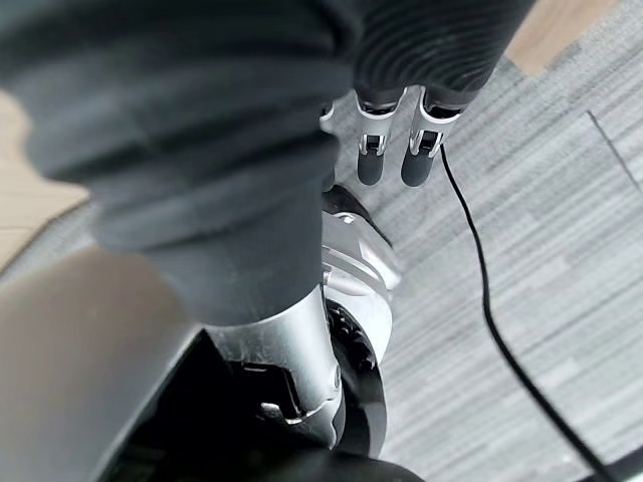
[request] Range to the spot at column 316, row 42 in mm? Just the number.
[reply] 58
[request] How far are the spot at column 505, row 199 and the spot at column 428, row 427 from each other in mm? Just the number.
[reply] 504
[request] depth of the spot at column 431, row 418
Use mm. Just the number.
[reply] 694
